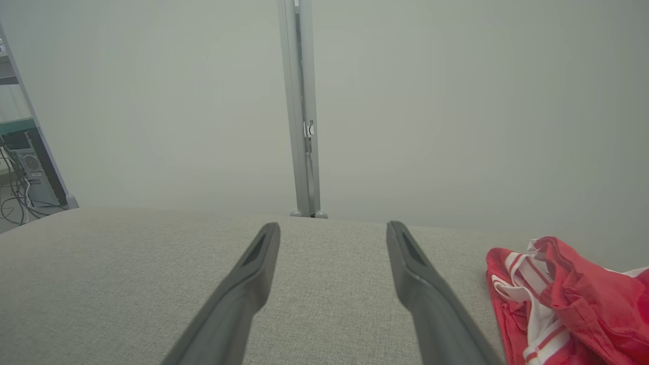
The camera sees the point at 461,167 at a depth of 24.1 inches.
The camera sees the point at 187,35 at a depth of 26.3 inches.
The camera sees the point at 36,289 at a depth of 12.5 inches.
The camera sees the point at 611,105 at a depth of 19.2 inches.
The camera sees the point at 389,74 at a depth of 23.3 inches.
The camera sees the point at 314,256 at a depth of 13.6 inches.
